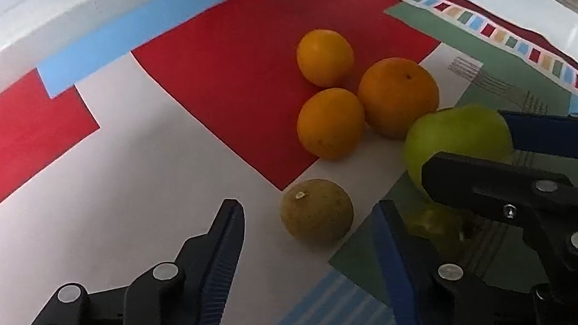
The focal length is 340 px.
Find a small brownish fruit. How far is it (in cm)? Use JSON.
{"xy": [315, 214], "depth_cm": 12.4}
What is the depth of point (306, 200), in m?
0.126
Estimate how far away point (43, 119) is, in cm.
16.8
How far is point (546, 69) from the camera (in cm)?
23.7
